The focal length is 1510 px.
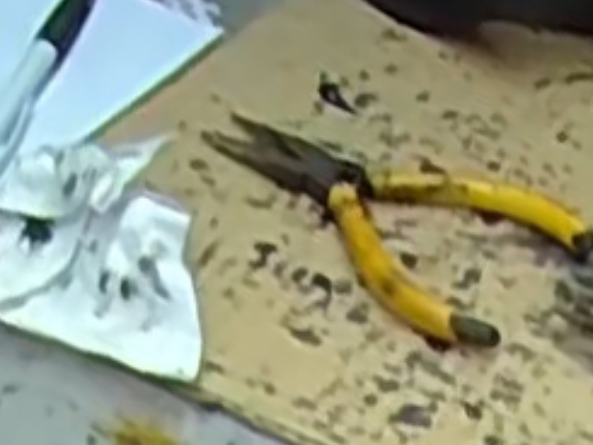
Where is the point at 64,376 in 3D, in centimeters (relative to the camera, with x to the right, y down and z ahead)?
(-6.2, 4.1, 41.3)

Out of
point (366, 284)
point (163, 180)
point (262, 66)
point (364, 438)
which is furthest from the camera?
point (262, 66)

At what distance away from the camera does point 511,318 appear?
43.4 cm

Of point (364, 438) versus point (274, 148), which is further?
point (274, 148)

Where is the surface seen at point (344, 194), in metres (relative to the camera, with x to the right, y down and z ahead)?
(0.015, -0.009, 0.461)

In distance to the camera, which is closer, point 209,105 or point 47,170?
point 47,170

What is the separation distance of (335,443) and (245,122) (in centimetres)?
14.8

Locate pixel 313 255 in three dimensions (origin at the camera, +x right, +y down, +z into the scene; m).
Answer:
(0.005, 0.010, 0.453)

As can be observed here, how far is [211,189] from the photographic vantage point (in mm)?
480

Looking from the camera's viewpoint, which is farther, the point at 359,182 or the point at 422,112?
the point at 422,112

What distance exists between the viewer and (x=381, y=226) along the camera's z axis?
466 mm

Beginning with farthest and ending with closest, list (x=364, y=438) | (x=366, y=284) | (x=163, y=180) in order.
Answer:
(x=163, y=180) → (x=366, y=284) → (x=364, y=438)

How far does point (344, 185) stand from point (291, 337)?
0.059 m

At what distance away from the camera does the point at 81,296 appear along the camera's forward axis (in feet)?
1.424

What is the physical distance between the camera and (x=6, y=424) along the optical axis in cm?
40.1

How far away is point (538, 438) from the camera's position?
397 millimetres

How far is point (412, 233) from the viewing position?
0.464m

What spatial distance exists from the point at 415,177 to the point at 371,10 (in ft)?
0.387

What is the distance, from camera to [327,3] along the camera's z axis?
58.1cm

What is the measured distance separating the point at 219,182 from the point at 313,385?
0.318 ft

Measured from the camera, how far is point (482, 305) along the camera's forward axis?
43.8cm

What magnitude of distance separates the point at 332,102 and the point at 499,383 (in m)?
0.148

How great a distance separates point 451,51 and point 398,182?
95mm
